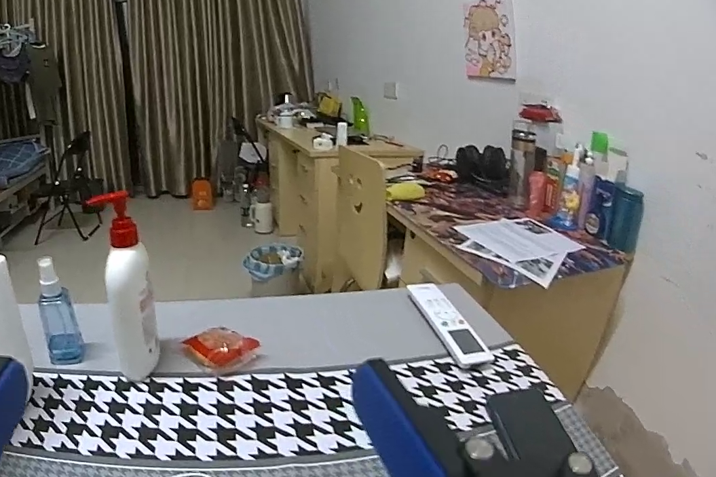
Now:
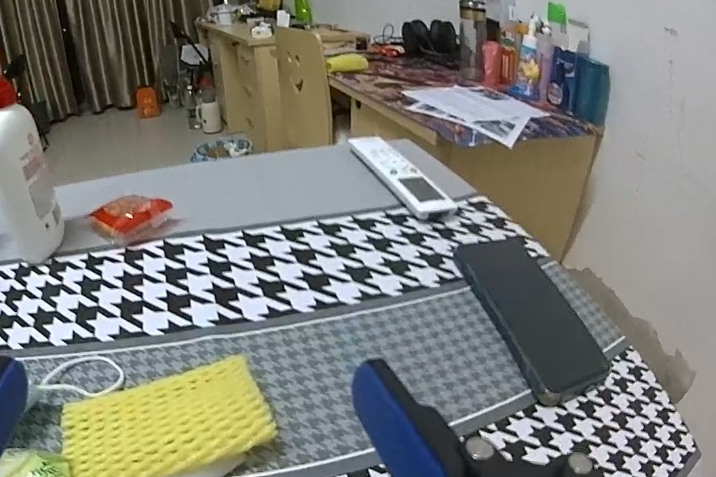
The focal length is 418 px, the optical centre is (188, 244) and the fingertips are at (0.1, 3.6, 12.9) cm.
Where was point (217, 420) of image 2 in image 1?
out of view
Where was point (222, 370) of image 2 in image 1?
out of view
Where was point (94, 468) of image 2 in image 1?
out of view
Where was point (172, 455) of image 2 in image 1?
out of view
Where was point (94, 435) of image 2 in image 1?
out of view
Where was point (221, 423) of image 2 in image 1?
out of view
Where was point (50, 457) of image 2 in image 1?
out of view
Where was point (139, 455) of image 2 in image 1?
out of view
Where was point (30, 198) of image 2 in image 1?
[141, 327]
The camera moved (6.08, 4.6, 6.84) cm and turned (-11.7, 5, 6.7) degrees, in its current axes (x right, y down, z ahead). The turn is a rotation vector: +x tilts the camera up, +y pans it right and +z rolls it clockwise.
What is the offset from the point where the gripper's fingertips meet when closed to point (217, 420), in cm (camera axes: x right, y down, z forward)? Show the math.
In image 1: out of view, so can't triangulate
Depth: about 18.9 cm
Right of the camera: about 1.4 cm
Down from the camera: about 8.5 cm
From the fingertips = (right, down, depth) - fingertips = (1.4, 8.5, 18.9) - (0.1, 3.6, 12.9) = (1.3, 4.9, 6.0) cm
Between the fingers? no
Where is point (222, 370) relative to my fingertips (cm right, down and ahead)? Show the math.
In image 1: out of view, so can't triangulate
Depth: about 22.7 cm
Right of the camera: about 1.9 cm
Down from the camera: about 7.1 cm
From the fingertips = (right, down, depth) - fingertips = (1.9, 7.1, 22.7) - (0.1, 3.6, 12.9) = (1.8, 3.5, 9.8) cm
Between the fingers? no
